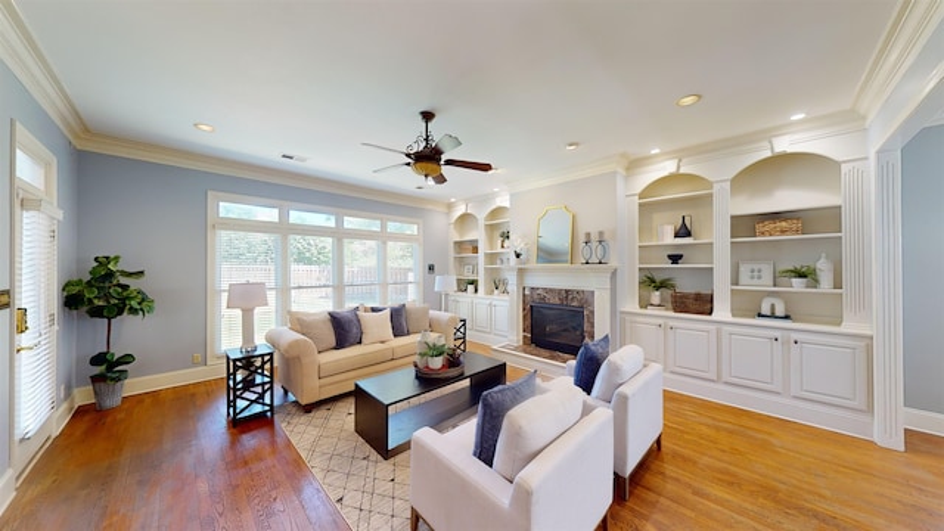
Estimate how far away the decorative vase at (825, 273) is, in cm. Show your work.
Endpoints: (824, 252), (824, 289)
Actual size ≈ 34.9 cm
Size in pixels = 289 - 252 = 37 px
Focal length ≈ 330 px
Distance from the camera = focal length × actual size / size in pixels = 330 × 34.9 / 37 = 311.3 cm
